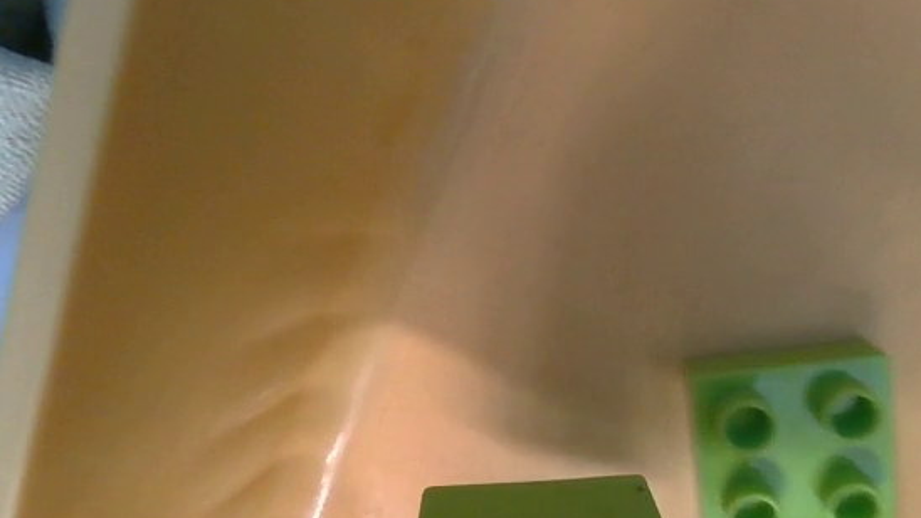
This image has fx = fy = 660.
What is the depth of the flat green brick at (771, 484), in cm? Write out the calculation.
Actual span ≈ 3.2 cm
Edges: (700, 491), (894, 473)
Span in pixels = √((894 − 700)² + (491 − 473)²) = 195 px
Depth = focal length × actual span ÷ span in pixels = 660 × 3.2 ÷ 195 = 10.8 cm
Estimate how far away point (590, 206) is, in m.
0.112
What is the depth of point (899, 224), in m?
0.107
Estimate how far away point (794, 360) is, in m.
0.108
